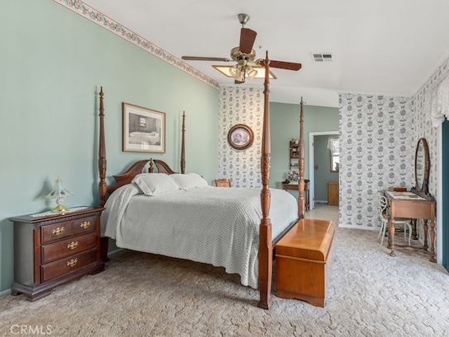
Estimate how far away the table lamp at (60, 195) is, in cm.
264.3
